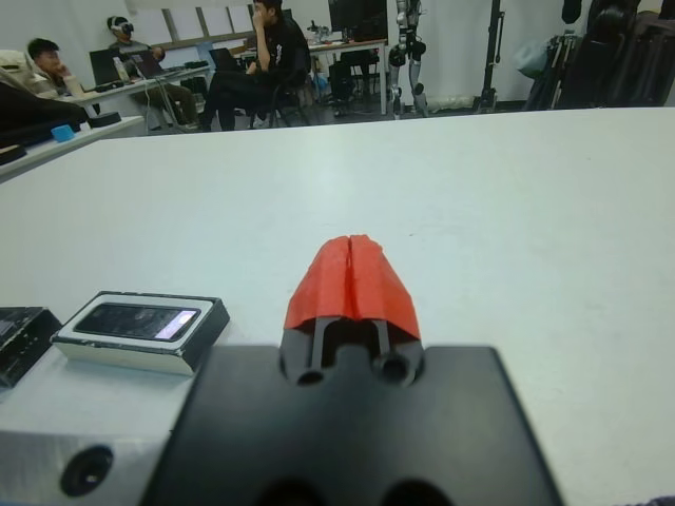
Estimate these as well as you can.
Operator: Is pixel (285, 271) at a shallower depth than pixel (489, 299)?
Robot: nope
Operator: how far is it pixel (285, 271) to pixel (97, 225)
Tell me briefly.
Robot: Somewhere around 0.296 m.
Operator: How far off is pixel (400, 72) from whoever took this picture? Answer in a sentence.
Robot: It's about 2.872 m away.
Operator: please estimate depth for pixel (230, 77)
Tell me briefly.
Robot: Maybe 2.224 m.
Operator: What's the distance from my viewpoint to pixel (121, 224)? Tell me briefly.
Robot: Around 0.387 m.
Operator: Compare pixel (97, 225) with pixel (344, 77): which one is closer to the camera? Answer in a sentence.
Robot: Pixel (97, 225) is closest.
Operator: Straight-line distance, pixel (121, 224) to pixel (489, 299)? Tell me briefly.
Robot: About 0.421 m apart.
